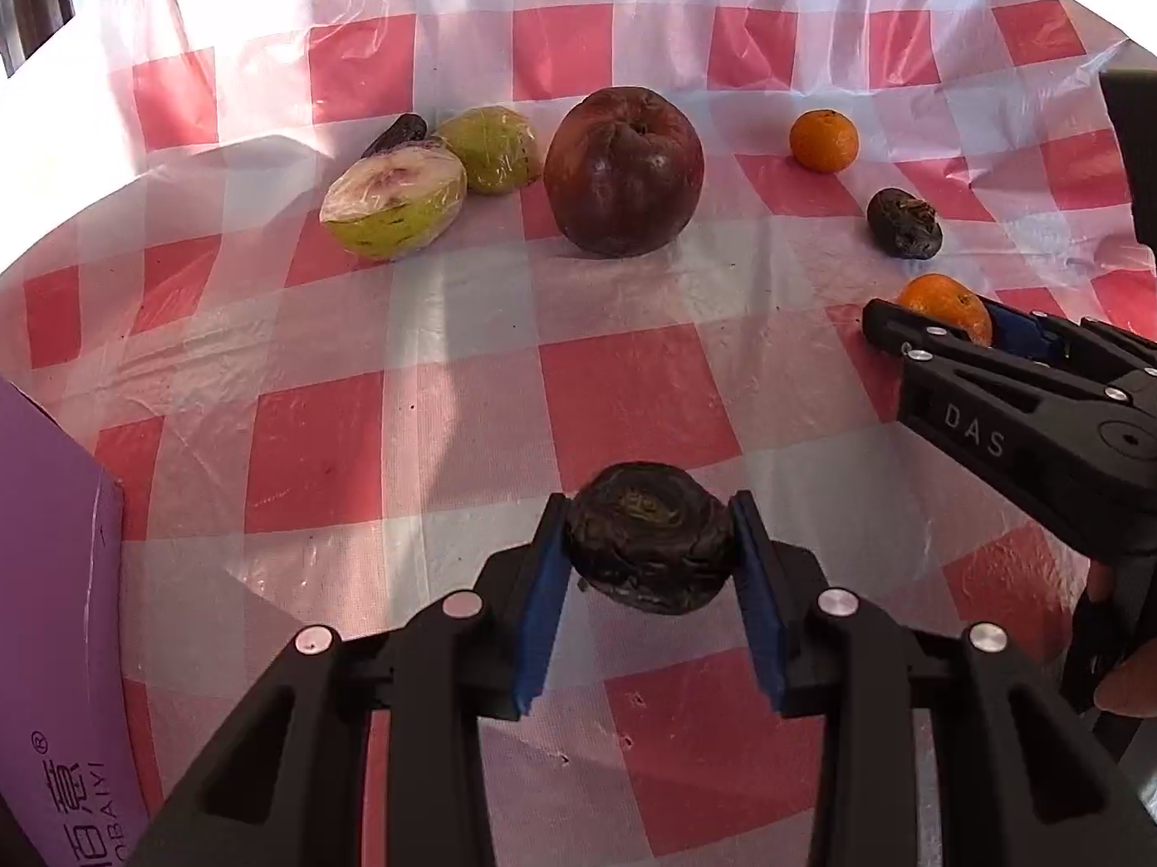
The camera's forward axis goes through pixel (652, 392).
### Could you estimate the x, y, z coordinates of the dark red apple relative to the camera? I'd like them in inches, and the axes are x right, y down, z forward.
-0.4, -3.0, 6.5

